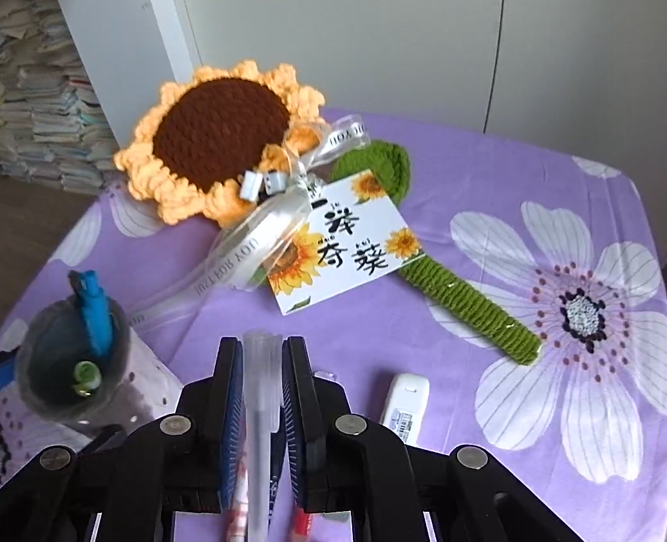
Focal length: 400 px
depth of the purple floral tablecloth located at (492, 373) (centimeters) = 26
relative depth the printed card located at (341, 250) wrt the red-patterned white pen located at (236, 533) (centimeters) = 10
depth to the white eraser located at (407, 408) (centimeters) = 23
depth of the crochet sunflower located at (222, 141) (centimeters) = 31
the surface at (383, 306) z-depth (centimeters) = 29
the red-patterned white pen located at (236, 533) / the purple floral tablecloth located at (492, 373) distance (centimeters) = 19
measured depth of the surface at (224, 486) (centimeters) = 7
